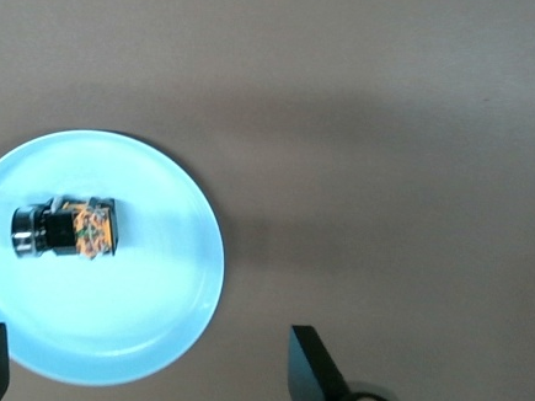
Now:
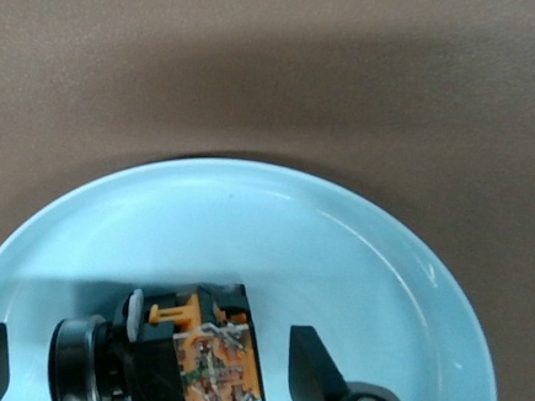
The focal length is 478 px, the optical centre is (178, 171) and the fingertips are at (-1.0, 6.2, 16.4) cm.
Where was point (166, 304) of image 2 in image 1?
[73, 202]
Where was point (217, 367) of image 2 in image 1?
[92, 229]
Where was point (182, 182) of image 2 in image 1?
[91, 144]
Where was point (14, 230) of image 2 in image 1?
out of view
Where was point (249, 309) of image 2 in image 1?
[113, 207]
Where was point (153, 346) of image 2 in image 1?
[62, 217]
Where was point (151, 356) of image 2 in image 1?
[61, 221]
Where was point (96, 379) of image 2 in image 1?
[34, 233]
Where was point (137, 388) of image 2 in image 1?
[53, 236]
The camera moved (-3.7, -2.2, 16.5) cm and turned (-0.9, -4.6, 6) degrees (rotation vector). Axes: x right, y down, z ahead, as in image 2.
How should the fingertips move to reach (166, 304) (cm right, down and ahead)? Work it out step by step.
Match in image 1: (73, 202)
Lens distortion: small
Corrected for the turn = (73, 202) rotated by (0.9, 4.6, -6) degrees = (116, 203)
Parallax in y = 203 - 304 = -101 px
Pixels from centre = 203 - 171 = 32 px
Depth = (focal length * move down - pixels from centre * move ahead) / parallax = (478 * (-2.2) - 32 * 16.5) / (-101) = (-1051.6 - 528) / (-101) = -1579.6 / (-101) = 15.6 cm
Right of the camera = (x - centre x) * depth / focal length = (166 - 178) * 15.6 / 478 = -0.4 cm
Down from the camera = (y - centre y) * depth / focal length = (304 - 171) * 15.6 / 478 = 4.3 cm
Offset = (right, down, depth) - fingertips = (-0.4, 4.3, 15.6) - (-1.0, 6.2, 16.4) = (0.6, -1.9, -0.8) cm
Is that point where the fingertips would close? no
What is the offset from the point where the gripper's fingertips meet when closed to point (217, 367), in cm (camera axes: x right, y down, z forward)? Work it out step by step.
Match in image 1: (92, 229)
Lens distortion: small
Corrected for the turn = (92, 229) rotated by (0.9, 4.6, -6) degrees = (137, 227)
Parallax in y = 227 - 367 = -140 px
Pixels from centre = 227 - 171 = 56 px
Depth = (focal length * move down - pixels from centre * move ahead) / parallax = (478 * (-2.2) - 56 * 16.5) / (-140) = (-1051.6 - 924) / (-140) = -1975.6 / (-140) = 14.1 cm
Right of the camera = (x - centre x) * depth / focal length = (217 - 178) * 14.1 / 478 = 1.2 cm
Down from the camera = (y - centre y) * depth / focal length = (367 - 171) * 14.1 / 478 = 5.8 cm
Offset = (right, down, depth) - fingertips = (1.2, 5.8, 14.1) - (-1.0, 6.2, 16.4) = (2.2, -0.4, -2.3) cm
Is that point where the fingertips would close? maybe
